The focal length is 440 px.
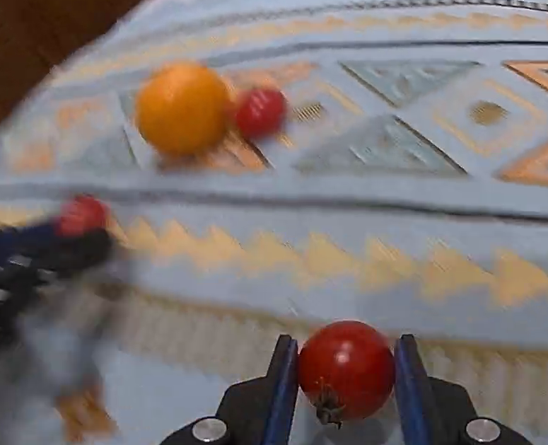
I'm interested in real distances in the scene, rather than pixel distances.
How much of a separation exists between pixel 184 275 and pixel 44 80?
129.7 centimetres

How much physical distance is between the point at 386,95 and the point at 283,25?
0.132m

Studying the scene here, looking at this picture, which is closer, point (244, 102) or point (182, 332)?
point (182, 332)

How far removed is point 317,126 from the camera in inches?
9.33

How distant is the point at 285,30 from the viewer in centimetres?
31.2

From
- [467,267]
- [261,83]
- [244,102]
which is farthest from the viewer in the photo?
[261,83]

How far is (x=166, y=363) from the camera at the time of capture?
0.180 metres

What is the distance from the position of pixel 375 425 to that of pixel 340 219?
0.092 metres

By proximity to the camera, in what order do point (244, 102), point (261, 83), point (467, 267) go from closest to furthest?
point (467, 267), point (244, 102), point (261, 83)

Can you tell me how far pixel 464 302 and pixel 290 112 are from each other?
0.498 feet

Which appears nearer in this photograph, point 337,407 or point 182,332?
point 337,407

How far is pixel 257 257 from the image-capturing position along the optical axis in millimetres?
198

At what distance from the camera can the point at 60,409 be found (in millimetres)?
184

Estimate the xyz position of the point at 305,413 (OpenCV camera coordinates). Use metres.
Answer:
(0.010, 0.068, 0.147)

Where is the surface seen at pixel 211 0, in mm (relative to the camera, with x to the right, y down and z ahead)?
(-79, -253, 453)

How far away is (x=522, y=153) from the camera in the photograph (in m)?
0.179

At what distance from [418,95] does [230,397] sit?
7.60 inches

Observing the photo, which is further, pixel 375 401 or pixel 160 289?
pixel 160 289

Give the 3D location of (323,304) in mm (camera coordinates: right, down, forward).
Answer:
(19, 33, 171)

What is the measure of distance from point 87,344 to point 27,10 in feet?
4.331

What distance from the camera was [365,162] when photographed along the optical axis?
0.209 m

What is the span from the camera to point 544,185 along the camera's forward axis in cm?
16.5

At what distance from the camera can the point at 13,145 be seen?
0.390 metres
